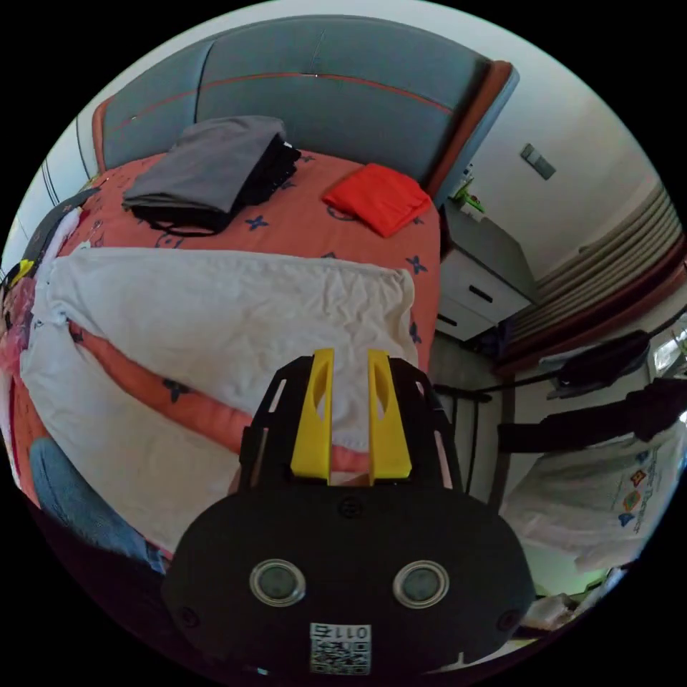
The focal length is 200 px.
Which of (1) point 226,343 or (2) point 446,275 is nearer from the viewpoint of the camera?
(1) point 226,343

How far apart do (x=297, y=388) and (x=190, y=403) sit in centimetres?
24.5

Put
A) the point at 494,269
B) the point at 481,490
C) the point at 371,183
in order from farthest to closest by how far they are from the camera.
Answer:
the point at 481,490
the point at 494,269
the point at 371,183

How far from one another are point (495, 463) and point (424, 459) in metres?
1.41

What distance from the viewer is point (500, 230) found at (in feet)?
2.19

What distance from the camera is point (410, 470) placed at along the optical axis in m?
0.06

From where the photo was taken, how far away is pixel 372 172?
1.387ft

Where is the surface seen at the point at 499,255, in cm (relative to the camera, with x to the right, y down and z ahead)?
(57.0, -35.6, 57.5)

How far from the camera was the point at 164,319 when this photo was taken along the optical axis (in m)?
0.23

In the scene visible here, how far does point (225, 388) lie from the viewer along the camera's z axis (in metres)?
0.23

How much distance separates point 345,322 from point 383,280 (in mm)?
105

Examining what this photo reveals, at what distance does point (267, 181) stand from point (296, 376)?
47.7cm

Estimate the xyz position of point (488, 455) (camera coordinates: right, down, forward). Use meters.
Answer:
(0.844, 0.612, 0.932)

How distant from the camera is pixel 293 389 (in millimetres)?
87

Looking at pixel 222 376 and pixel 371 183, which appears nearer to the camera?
pixel 222 376

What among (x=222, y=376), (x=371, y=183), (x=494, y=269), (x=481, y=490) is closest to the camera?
(x=222, y=376)

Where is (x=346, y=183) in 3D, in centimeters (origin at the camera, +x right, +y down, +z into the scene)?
(0.0, -40.8, 39.3)

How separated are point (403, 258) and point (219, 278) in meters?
0.35

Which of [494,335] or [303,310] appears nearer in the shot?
[303,310]

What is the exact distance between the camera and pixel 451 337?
1.06m

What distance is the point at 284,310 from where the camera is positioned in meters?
0.28

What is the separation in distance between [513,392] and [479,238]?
102.1 cm

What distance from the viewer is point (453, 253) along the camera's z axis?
55.2cm
